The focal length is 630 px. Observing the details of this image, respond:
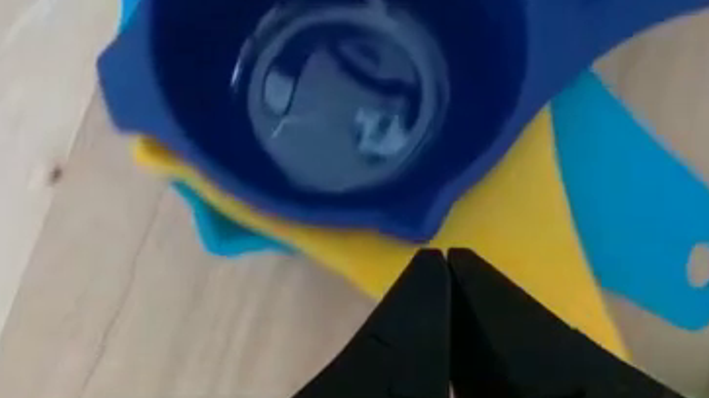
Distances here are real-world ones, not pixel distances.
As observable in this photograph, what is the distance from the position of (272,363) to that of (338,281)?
0.095ft

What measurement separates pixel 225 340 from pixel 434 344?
4.66 inches

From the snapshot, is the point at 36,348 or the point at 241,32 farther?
the point at 36,348

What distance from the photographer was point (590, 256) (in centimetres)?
18.2

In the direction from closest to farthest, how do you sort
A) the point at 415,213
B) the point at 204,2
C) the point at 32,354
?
the point at 415,213
the point at 204,2
the point at 32,354

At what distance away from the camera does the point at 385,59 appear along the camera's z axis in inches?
6.14

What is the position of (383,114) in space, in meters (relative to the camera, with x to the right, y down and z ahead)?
(0.008, -0.021, 0.156)

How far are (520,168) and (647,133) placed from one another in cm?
8.6

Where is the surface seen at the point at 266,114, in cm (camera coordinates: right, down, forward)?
(-2.1, -2.1, 15.5)

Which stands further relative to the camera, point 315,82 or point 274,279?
point 274,279

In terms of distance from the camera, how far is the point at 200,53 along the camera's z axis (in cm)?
14.2

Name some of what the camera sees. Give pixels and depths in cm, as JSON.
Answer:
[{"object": "yellow cup", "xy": [530, 237], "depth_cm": 12.3}, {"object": "dark blue measuring cup", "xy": [327, 53], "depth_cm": 15.7}]

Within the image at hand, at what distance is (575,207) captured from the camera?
183 mm

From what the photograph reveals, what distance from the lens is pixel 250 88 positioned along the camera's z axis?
0.155 metres

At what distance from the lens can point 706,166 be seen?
188mm

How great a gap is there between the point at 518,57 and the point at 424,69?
0.032 m

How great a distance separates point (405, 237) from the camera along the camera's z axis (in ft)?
0.380

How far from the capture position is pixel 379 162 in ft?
0.507
